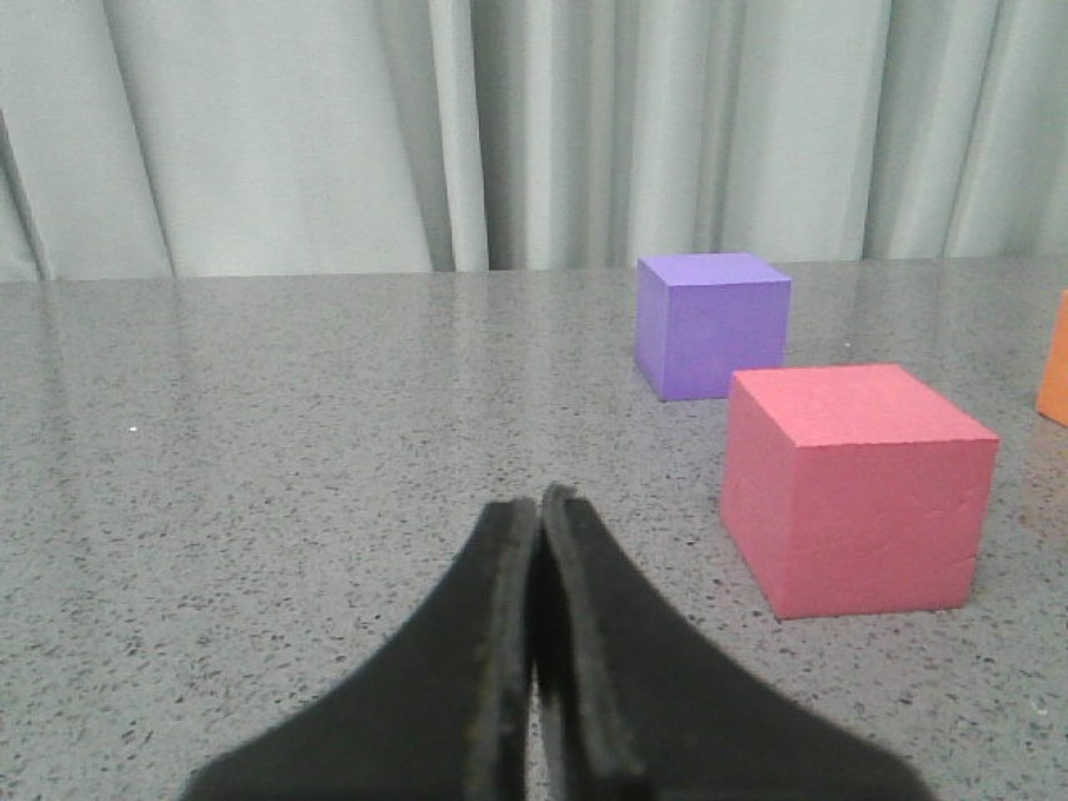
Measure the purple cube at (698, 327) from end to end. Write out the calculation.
Actual span ~ 7.9 cm
Opposite edges: (638, 327), (786, 327)
Span in the image = 786 - 638 = 148 px
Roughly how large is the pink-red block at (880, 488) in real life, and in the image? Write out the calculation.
Actual span ~ 8.8 cm
Opposite edges: (720, 496), (991, 484)
Span in the image = sqrt((991 - 720)**2 + (496 - 484)**2) = 271 px
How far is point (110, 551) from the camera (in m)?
0.29
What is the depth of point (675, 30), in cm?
60.8
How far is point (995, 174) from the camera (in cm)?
66.8
